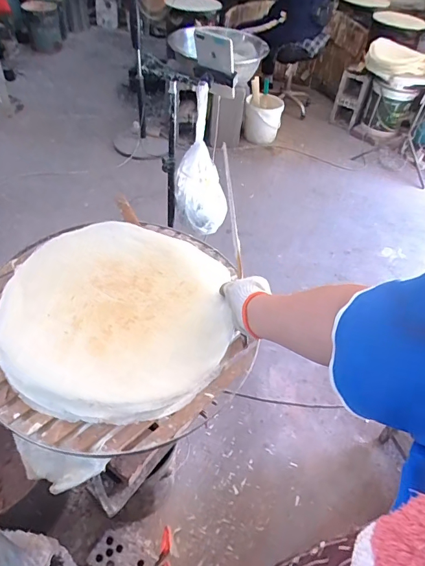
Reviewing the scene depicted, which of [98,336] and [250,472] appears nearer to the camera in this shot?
[98,336]

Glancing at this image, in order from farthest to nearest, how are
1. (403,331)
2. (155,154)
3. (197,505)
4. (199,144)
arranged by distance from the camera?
(155,154) > (197,505) > (199,144) > (403,331)

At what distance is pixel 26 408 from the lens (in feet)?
1.879

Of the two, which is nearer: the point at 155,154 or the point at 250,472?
the point at 250,472

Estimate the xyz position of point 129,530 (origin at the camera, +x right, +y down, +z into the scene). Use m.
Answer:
(-0.242, 0.725, 1.180)

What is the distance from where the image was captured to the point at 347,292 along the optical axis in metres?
0.423

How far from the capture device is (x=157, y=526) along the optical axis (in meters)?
1.199

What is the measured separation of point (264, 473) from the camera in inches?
52.96

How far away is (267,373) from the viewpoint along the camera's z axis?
1.563 m

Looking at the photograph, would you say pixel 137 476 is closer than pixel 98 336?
No

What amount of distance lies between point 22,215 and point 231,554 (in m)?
1.931

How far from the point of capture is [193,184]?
95.7 cm

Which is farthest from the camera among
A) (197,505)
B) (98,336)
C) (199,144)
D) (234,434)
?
(234,434)

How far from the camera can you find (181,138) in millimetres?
2752

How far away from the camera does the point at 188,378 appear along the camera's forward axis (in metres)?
0.610

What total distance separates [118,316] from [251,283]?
229 millimetres

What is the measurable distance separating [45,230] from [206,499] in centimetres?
157.2

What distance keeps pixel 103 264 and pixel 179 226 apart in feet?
1.206

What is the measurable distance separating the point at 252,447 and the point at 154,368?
93.4 centimetres

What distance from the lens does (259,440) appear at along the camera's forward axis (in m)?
1.419

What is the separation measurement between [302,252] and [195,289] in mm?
1505

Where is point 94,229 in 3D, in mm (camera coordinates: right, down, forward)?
(-229, -104, 786)

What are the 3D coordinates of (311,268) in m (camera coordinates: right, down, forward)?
(0.508, -0.074, 2.062)
